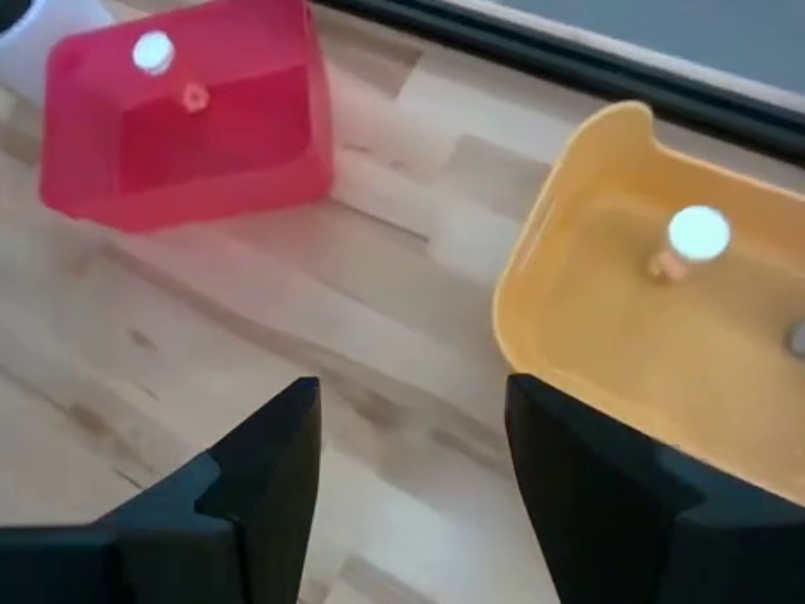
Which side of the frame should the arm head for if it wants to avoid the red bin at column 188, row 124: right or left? right
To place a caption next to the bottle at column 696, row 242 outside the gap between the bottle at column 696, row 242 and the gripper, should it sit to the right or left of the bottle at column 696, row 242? right
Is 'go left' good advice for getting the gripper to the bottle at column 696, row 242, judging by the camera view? no
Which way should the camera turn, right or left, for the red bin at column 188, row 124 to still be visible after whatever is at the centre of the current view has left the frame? left
